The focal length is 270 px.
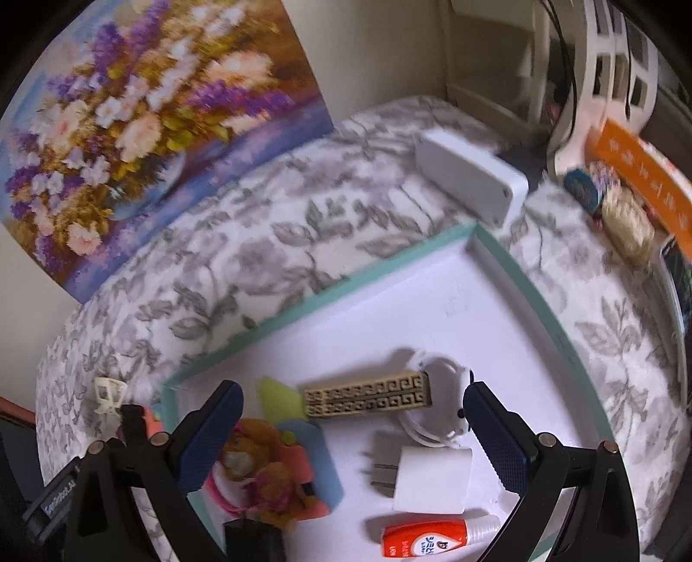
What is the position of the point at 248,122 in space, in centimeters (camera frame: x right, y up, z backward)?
(-13.3, 23.7, -26.8)

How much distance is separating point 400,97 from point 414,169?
0.24 metres

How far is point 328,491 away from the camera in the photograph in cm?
13.3

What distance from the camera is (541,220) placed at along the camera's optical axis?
198 millimetres

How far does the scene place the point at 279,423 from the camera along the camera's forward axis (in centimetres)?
15.8

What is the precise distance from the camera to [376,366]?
0.18 meters

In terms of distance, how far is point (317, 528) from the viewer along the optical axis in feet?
0.45

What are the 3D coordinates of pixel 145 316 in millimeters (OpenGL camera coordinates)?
(-251, -14, -252)

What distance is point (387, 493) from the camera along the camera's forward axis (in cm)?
14.1

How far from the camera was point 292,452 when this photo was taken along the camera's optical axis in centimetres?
14.6

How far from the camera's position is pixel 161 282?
27.4 centimetres

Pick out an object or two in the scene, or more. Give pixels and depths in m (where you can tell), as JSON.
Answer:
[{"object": "tray", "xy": [541, 303], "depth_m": 0.145}, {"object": "orange glue tube", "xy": [426, 543]}, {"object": "black block", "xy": [254, 540]}]

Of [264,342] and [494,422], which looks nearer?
[494,422]

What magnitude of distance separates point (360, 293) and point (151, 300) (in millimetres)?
269

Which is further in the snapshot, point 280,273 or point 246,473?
point 280,273

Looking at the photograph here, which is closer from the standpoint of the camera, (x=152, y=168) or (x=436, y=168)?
(x=436, y=168)

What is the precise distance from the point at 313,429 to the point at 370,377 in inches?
2.07

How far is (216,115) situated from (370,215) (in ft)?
0.81
